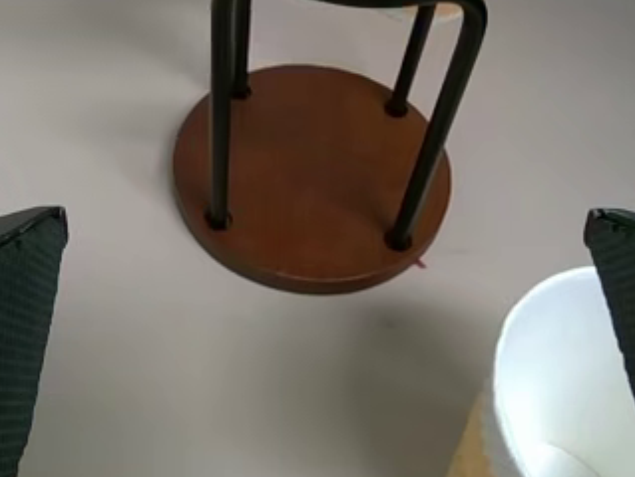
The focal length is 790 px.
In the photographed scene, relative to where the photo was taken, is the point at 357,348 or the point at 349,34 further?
the point at 349,34

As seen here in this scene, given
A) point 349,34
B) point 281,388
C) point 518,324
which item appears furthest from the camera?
point 349,34

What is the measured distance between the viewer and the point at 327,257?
0.892ft

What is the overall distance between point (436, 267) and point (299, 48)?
119 millimetres

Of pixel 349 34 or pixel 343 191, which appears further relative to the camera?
pixel 349 34

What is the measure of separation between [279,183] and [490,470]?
14.1cm

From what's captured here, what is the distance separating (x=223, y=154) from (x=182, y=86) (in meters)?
0.088

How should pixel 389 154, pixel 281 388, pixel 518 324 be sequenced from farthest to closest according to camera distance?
pixel 389 154
pixel 281 388
pixel 518 324

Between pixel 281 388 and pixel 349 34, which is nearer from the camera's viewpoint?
pixel 281 388

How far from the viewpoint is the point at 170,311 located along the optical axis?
0.863ft

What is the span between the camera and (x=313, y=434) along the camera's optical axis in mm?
245

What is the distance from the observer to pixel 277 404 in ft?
0.816

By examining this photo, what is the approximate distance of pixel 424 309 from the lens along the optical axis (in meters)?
0.275

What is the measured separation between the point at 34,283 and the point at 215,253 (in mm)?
182

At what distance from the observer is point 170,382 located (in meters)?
0.249

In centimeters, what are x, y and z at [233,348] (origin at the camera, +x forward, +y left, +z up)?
(25.8, 2.8, -3.6)

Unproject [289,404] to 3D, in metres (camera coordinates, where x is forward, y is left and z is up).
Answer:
(0.249, 0.009, -0.052)

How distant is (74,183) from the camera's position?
0.287 meters

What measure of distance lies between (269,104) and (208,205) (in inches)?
2.23

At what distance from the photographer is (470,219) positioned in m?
0.298

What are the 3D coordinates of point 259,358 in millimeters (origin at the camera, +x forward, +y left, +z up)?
(257, 19, -39)

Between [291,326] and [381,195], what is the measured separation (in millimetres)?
60

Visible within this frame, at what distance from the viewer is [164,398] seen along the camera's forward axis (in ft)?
0.806
